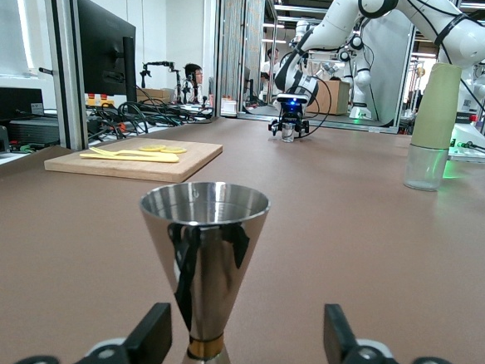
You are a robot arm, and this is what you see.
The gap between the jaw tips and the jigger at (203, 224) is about 8 cm.
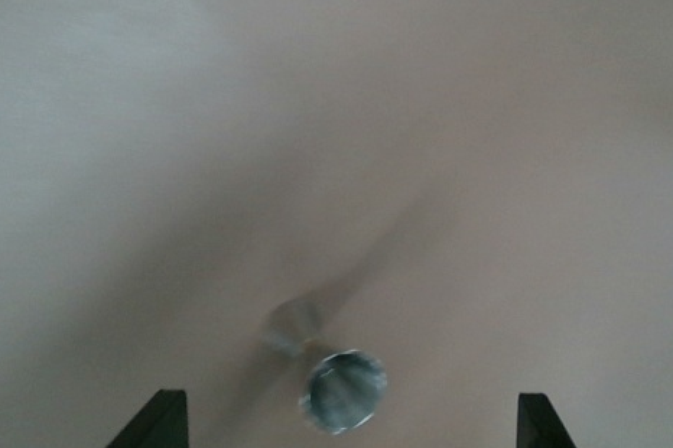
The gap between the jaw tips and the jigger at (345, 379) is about 16 cm.
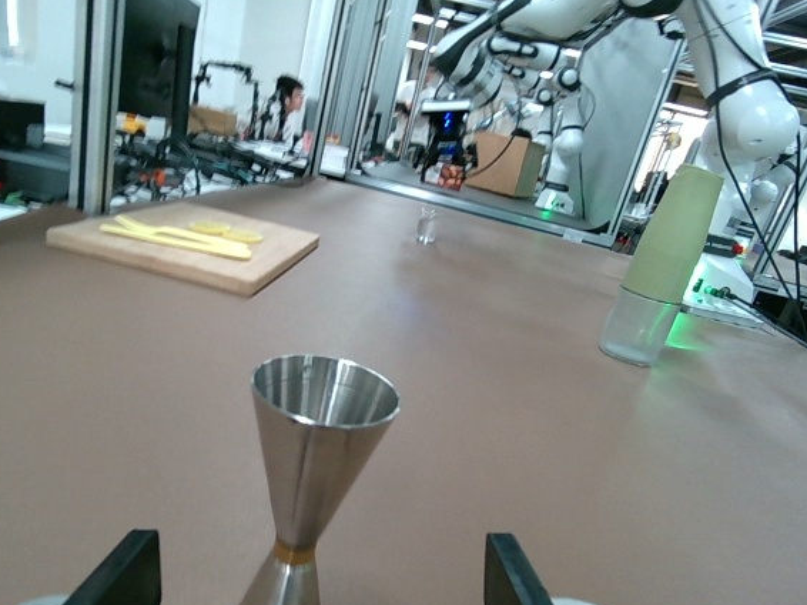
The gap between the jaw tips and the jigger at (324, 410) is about 4 cm.
